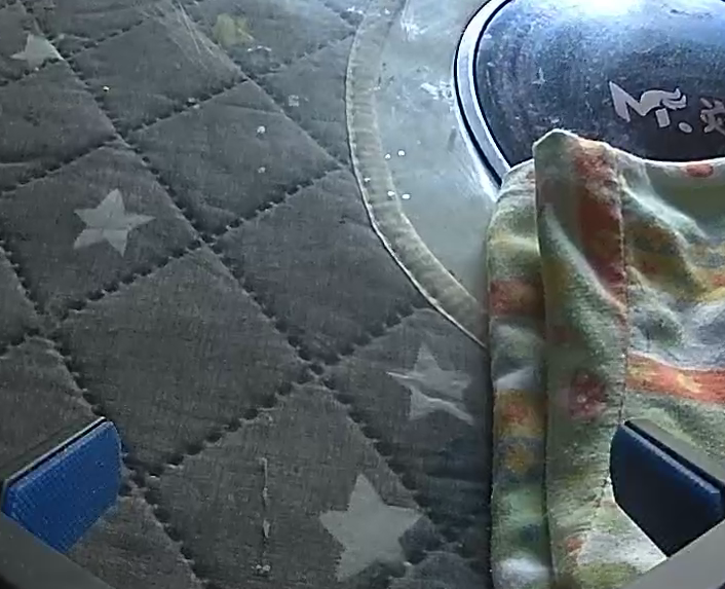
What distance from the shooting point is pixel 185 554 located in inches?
6.58

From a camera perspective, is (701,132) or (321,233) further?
(701,132)

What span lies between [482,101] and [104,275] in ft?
0.504

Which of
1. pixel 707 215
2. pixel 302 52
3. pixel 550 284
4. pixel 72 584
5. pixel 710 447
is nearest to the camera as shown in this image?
pixel 72 584

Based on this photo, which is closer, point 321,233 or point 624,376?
point 624,376

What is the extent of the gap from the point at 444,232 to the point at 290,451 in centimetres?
8.6

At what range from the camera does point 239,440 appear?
18.5 centimetres

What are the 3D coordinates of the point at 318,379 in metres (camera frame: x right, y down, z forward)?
(-0.011, 0.022, 0.199)

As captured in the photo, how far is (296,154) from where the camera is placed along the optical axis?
247 millimetres

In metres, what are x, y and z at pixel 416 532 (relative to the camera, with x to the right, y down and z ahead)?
(0.013, 0.057, 0.175)

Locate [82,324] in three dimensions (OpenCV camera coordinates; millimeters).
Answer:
(-77, 9, 200)

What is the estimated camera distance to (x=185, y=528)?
0.559ft

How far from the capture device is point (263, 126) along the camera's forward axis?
0.253m

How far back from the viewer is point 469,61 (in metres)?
0.295

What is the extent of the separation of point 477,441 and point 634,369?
4.4 centimetres

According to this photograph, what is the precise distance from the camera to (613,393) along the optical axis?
180mm

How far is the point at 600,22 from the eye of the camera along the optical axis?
324 millimetres

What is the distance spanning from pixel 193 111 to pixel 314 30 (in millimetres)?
67

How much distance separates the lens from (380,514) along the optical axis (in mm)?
177

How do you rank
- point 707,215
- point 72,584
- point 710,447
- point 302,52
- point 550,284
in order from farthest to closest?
point 302,52, point 707,215, point 550,284, point 710,447, point 72,584

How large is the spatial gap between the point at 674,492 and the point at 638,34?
0.268m

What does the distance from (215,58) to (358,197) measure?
0.288ft

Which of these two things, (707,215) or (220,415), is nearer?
(220,415)
